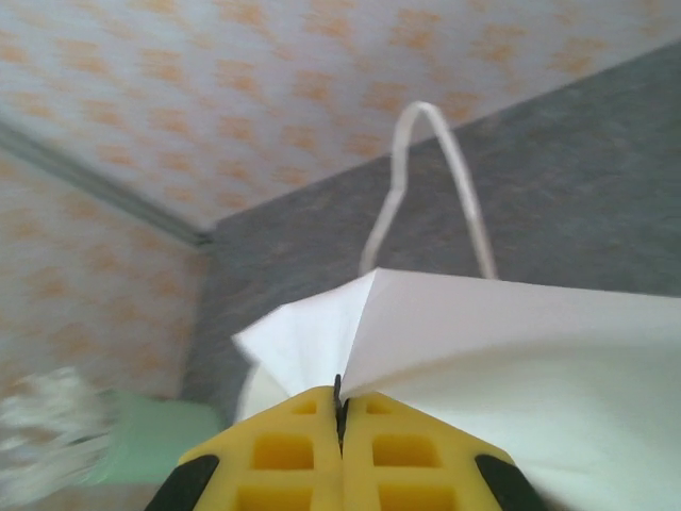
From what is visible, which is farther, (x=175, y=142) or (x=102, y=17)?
(x=175, y=142)

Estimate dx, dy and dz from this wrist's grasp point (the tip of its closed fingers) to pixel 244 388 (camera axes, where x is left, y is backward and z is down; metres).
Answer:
(0.146, -0.506, 0.161)

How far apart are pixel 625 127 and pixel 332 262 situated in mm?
386

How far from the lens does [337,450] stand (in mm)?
64

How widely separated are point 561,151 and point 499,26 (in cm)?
15.4

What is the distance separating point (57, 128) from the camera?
2.034 ft

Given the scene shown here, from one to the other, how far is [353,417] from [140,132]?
66.0cm

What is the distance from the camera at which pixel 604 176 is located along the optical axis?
0.430m

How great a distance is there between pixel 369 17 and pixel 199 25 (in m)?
0.191

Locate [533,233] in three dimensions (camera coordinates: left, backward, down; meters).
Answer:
(-0.205, -0.449, -0.020)

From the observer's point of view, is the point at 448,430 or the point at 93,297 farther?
the point at 93,297

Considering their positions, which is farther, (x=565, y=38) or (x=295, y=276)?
(x=295, y=276)

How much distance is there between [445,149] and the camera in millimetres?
564

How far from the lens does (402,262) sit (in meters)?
0.532

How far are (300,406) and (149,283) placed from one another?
30.57 inches

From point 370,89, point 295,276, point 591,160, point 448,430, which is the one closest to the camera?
point 448,430

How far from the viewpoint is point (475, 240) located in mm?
478

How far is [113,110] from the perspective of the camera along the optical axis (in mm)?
581

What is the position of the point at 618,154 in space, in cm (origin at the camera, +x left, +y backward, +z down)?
(-28.7, -43.1, -10.2)

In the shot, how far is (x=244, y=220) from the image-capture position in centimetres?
77.4

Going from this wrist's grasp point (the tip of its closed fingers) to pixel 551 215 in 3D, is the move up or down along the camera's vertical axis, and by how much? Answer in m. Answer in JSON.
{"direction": "up", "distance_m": 0.074}

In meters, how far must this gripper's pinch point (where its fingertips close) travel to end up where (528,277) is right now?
0.390

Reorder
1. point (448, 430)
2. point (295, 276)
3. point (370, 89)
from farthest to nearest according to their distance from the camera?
point (295, 276) > point (370, 89) > point (448, 430)

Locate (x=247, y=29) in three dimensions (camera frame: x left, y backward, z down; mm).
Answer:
(110, -464, -250)

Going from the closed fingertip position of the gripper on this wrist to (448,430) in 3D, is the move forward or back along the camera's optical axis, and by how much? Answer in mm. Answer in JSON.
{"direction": "back", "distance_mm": 23}

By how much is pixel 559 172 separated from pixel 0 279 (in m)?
0.743

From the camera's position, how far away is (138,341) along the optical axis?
726mm
